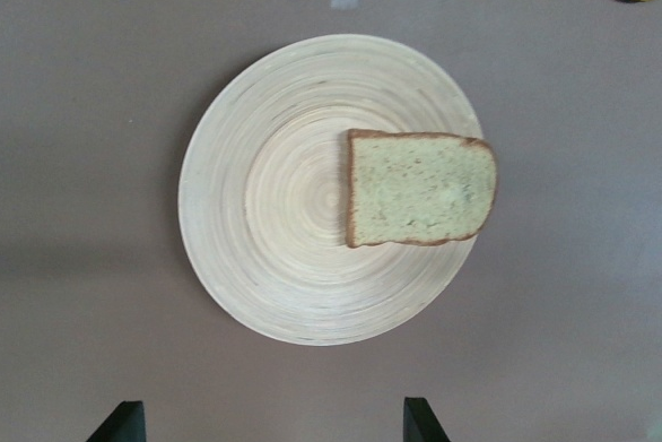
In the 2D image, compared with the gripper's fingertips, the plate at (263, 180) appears higher.
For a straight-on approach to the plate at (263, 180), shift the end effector 0.03 meters left and 0.10 meters up.
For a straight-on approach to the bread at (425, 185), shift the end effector 0.13 meters right and 0.09 meters up.
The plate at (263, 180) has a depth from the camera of 0.42 meters.
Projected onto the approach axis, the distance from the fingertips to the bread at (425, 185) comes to 0.27 meters.
